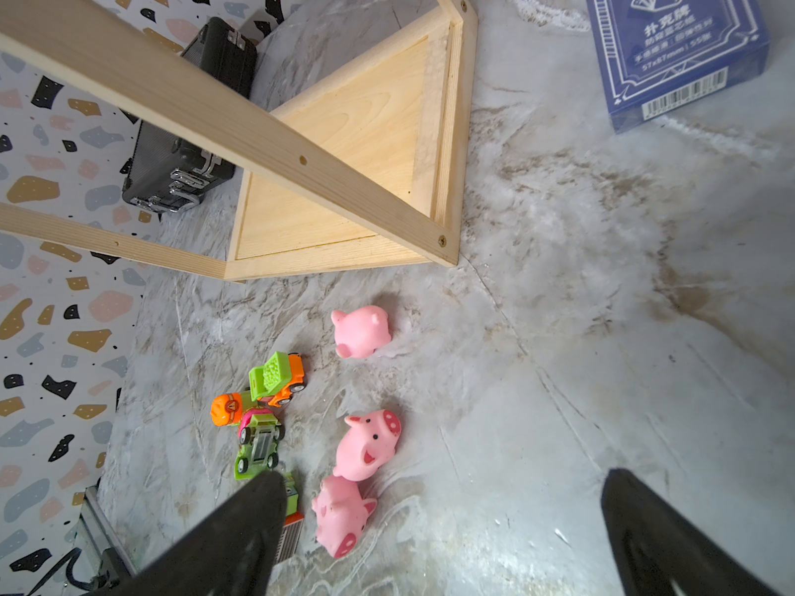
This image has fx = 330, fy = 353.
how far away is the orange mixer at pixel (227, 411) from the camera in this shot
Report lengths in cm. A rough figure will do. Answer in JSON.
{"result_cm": 29}
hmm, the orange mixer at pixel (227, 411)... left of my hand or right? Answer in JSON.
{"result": "left"}
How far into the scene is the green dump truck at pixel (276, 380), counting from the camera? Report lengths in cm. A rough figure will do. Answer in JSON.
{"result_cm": 27}
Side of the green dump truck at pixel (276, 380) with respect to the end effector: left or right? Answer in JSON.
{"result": "left"}
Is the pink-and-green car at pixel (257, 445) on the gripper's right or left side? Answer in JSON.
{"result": "left"}
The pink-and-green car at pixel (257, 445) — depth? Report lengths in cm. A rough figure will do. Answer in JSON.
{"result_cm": 28}
